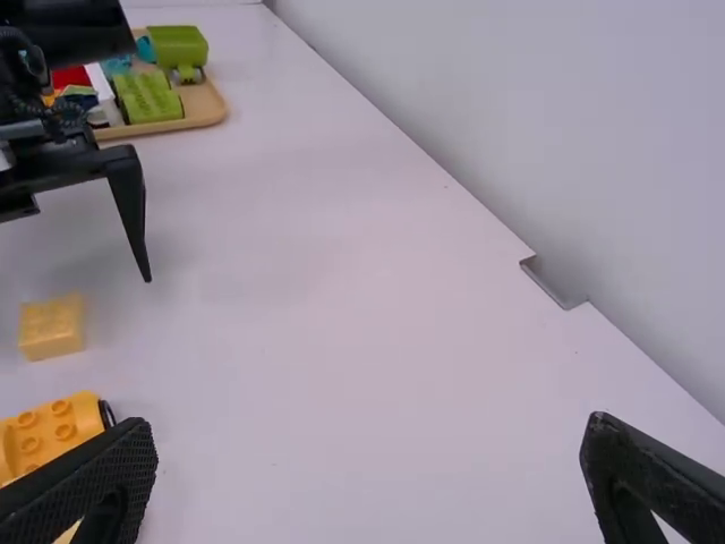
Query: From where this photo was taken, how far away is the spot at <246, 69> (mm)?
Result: 629 millimeters
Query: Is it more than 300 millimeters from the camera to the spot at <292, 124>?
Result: yes
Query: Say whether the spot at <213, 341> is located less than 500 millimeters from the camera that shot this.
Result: yes
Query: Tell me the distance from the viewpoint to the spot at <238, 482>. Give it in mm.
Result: 258 millimeters
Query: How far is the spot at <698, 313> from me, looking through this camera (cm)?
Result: 34.7 centimeters
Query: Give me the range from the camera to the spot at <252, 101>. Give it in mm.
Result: 568 millimeters
